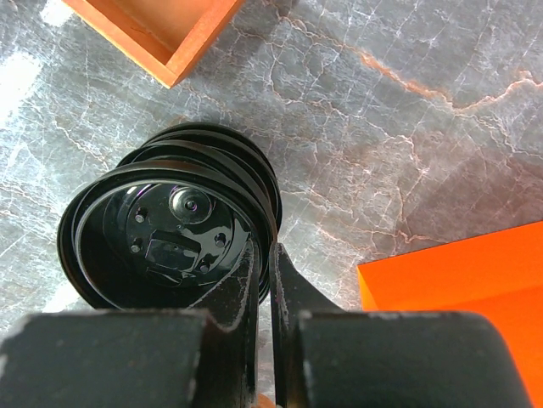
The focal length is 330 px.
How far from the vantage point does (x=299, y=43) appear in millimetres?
182

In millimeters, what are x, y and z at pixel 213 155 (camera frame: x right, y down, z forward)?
(-25, -22, 145)

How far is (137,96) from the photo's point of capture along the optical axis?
0.186 m

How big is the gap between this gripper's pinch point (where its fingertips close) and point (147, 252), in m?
0.056

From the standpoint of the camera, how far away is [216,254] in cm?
16.1

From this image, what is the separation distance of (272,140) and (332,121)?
1.49 inches

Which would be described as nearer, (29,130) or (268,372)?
(29,130)

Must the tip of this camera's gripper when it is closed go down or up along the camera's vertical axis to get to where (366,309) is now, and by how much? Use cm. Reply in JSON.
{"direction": "down", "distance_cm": 6.1}

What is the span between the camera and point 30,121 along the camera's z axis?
18.7cm

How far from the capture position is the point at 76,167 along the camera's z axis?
0.201 metres

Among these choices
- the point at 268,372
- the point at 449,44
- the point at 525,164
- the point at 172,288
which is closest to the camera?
the point at 172,288

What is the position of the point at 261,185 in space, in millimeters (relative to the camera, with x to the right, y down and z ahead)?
(-4, -9, 163)

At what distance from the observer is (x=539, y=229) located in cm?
24.1

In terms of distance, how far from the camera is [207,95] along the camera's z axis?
0.621 ft

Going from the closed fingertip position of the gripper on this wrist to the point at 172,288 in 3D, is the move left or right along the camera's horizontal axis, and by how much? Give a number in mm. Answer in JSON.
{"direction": "left", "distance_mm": 47}

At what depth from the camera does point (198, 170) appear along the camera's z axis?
129mm

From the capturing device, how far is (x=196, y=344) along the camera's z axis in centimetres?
3.3

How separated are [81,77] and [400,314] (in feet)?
0.665

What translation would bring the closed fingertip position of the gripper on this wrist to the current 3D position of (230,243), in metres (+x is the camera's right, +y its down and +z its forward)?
(-0.017, -0.002, 0.010)

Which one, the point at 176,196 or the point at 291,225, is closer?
the point at 176,196

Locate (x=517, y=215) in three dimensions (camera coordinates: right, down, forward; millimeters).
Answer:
(185, 8, 244)

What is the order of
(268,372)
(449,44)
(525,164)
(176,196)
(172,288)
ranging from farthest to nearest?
(268,372) → (525,164) → (449,44) → (172,288) → (176,196)

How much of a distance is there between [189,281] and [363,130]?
0.136 meters

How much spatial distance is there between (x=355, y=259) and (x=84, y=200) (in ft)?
0.613

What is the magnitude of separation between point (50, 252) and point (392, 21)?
25.8 centimetres

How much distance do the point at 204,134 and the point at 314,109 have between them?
0.072 meters
